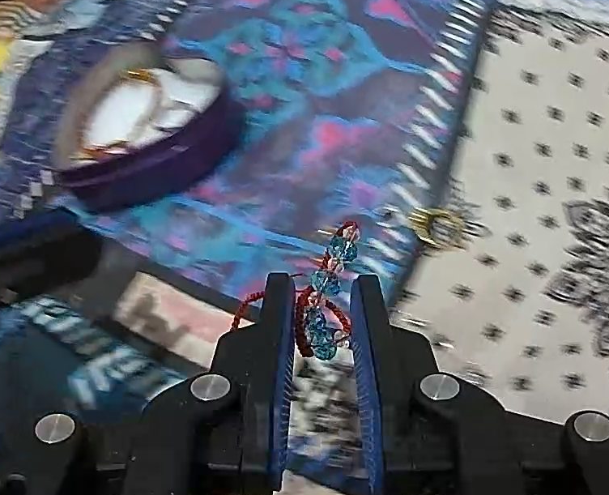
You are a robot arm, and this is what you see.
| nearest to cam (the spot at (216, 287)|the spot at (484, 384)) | the spot at (484, 384) |
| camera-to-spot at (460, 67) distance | 9 inches |
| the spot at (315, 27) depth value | 10 inches |
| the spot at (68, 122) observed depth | 10 inches |
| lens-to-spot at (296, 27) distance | 11 inches |
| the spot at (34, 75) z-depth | 15 inches |
